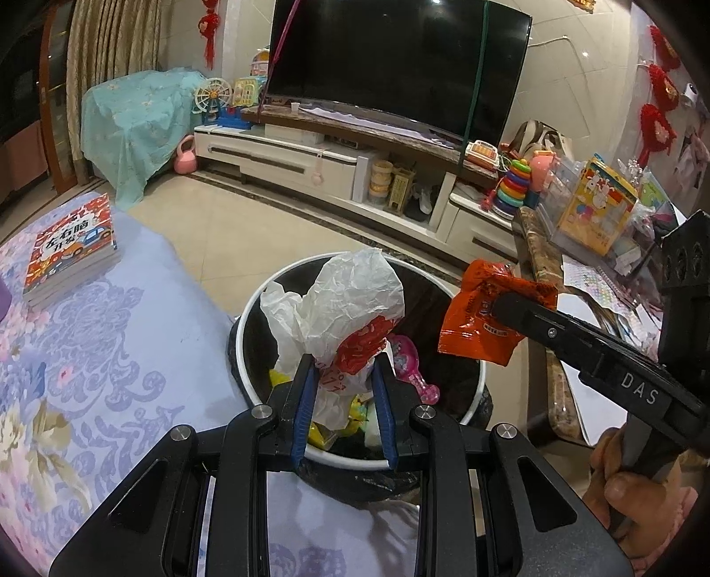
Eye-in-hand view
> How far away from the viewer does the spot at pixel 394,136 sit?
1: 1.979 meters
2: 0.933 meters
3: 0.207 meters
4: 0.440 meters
2: 0.933 meters
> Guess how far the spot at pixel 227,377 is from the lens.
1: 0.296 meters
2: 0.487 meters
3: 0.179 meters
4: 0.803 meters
3: 0.179 meters
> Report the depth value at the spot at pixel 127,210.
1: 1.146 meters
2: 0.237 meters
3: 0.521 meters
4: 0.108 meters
1: 1.146 meters
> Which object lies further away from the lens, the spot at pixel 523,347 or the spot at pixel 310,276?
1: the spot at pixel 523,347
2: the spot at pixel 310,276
1: the spot at pixel 523,347
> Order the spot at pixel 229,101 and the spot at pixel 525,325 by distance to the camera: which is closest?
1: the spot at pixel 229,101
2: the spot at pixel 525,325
2: the spot at pixel 525,325
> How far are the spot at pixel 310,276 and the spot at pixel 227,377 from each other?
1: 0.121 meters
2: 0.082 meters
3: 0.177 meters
1: 0.121 meters
